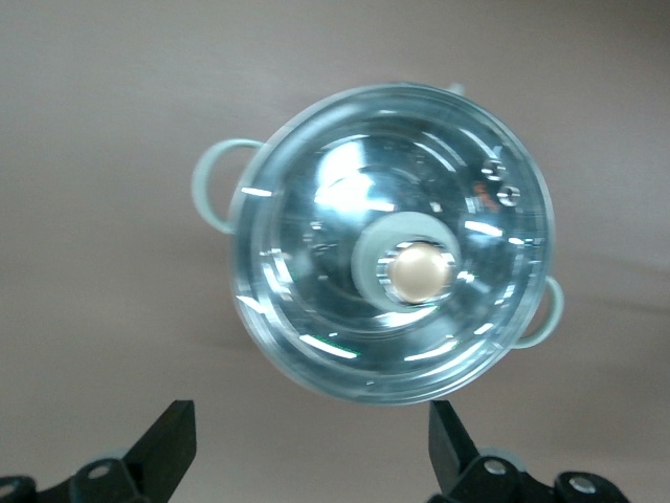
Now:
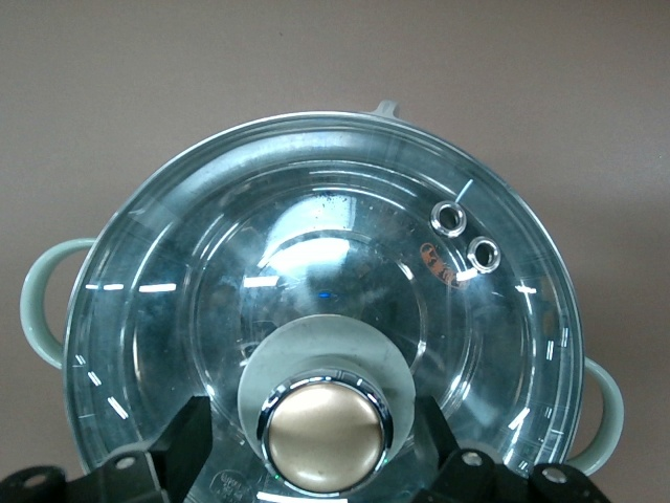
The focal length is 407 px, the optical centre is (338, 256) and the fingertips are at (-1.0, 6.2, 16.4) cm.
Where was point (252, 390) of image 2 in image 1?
[373, 248]
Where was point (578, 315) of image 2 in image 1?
[552, 245]
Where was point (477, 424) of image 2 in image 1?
[478, 292]
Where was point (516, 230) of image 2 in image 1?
[529, 185]
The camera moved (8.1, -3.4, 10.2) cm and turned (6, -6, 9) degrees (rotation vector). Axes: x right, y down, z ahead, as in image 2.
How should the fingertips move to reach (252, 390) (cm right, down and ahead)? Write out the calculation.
Match in image 1: (373, 248)
Lens distortion: small
Corrected for the turn = (373, 248) rotated by (-6, 6, -9) degrees = (418, 282)
Shift in x = 418 - 252 = 166 px
Pixels from centre = 418 - 338 = 80 px
Depth = (focal length * move right - pixels from centre * move ahead) / shift = (407 * 8.1 - 80 * 10.2) / 166 = (3296.7 - 816) / 166 = 2480.7 / 166 = 14.9 cm
Right of the camera = (x - centre x) * depth / focal length = (252 - 338) * 14.9 / 407 = -3.1 cm
Down from the camera = (y - centre y) * depth / focal length = (390 - 256) * 14.9 / 407 = 4.9 cm
Offset = (right, down, depth) - fingertips = (-3.1, 4.9, 14.9) - (-1.0, 6.2, 16.4) = (-2.1, -1.3, -1.5) cm
Between the fingers? maybe
